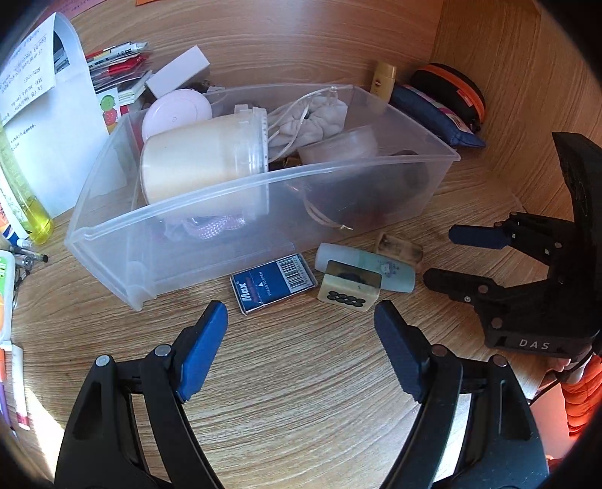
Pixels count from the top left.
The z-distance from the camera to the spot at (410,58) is 312 mm.
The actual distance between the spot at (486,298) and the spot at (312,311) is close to 109 mm.
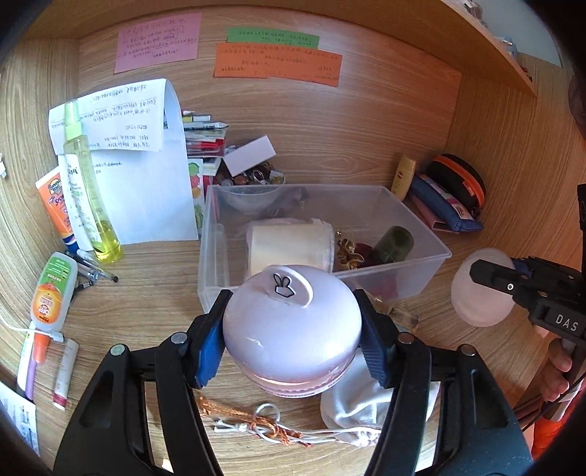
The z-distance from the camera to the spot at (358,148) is 410 mm.
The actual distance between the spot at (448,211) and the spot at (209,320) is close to 420 mm.
